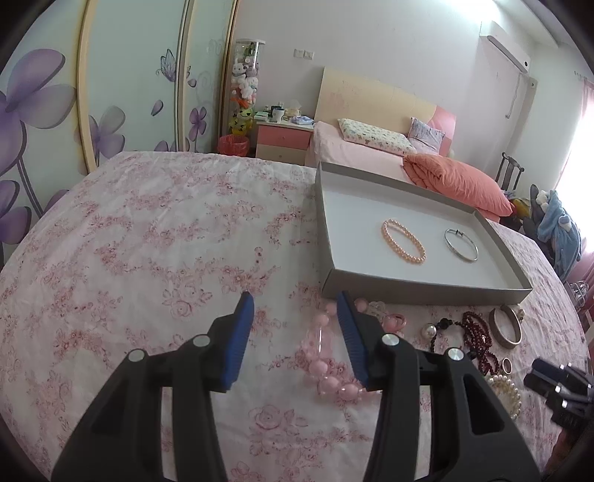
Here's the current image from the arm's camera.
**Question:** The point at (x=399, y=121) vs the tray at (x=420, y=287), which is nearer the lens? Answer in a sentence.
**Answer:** The nearer one is the tray at (x=420, y=287).

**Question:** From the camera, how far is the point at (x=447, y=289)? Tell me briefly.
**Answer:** 17.1 cm.

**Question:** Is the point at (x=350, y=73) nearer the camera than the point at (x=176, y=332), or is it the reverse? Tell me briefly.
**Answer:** Looks like the point at (x=176, y=332).

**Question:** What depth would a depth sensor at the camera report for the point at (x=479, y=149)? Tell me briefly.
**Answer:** 196.9 cm or so.

